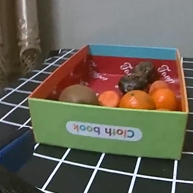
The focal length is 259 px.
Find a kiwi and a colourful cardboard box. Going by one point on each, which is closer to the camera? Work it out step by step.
Kiwi: pixel (78, 95), depth ≈ 29.8 cm
Colourful cardboard box: pixel (110, 129), depth ≈ 24.5 cm
Compare the depths: 24.5 < 29.8
Closer: colourful cardboard box
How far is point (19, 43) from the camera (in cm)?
65.6
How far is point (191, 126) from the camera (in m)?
0.311
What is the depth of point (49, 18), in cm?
69.8
